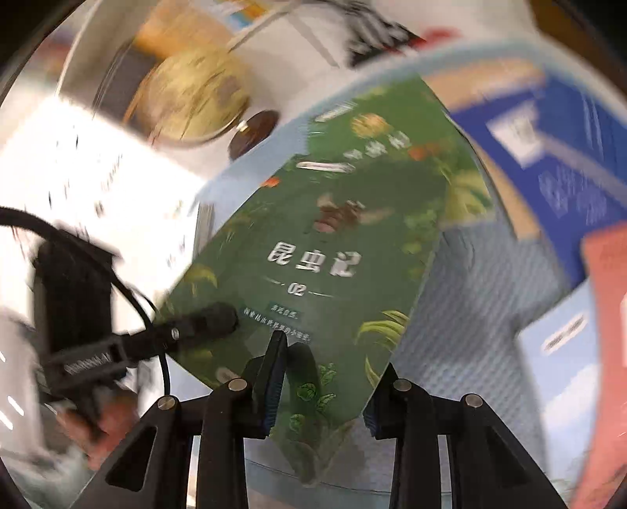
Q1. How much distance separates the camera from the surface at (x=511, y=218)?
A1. 4.9 in

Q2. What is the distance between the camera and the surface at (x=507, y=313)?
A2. 4.5 in

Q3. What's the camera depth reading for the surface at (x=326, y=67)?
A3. 14.3 in

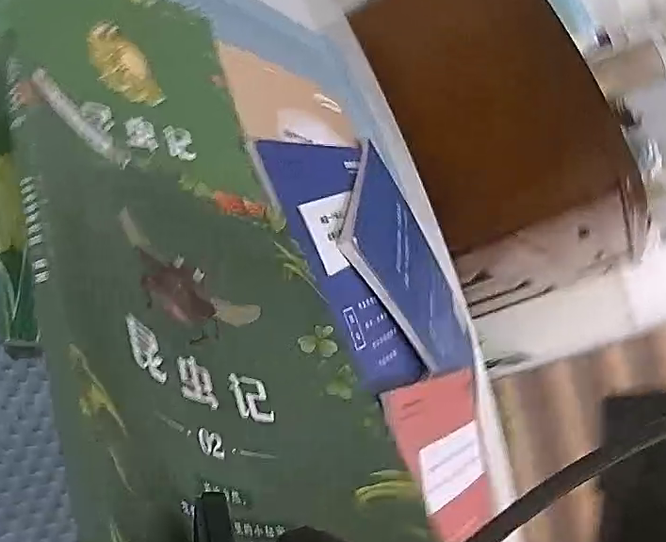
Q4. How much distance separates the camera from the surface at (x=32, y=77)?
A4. 7.9 in

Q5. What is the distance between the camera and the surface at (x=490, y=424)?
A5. 20.7 in

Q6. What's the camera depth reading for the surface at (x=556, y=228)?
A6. 27.0 in

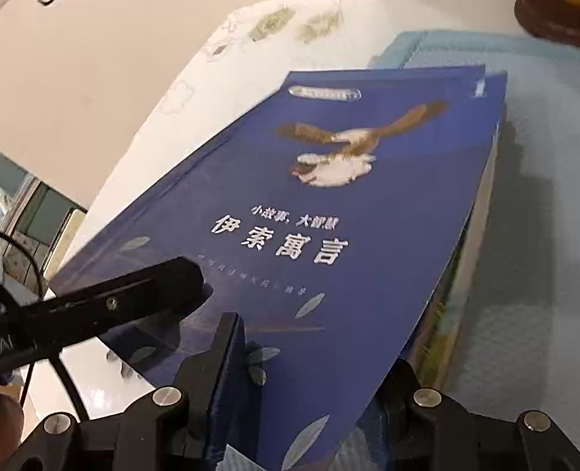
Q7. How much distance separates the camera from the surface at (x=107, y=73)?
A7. 45.1 in

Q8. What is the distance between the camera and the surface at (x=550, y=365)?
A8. 6.0 in

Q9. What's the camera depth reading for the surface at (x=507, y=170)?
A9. 8.4 in

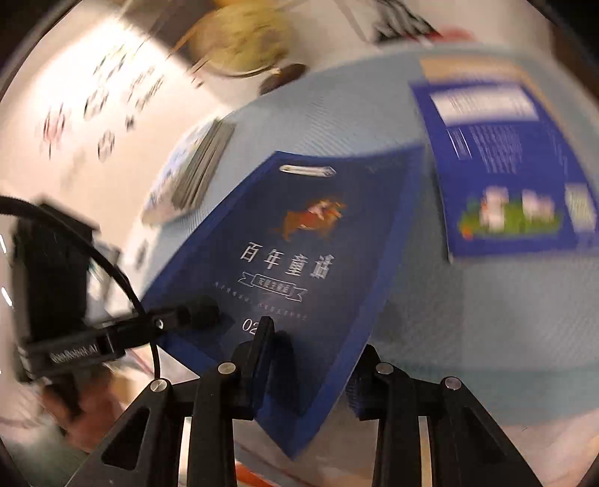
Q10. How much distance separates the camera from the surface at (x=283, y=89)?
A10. 15.0 in

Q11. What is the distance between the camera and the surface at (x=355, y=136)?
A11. 8.6 in

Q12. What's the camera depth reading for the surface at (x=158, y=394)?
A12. 2.4 in

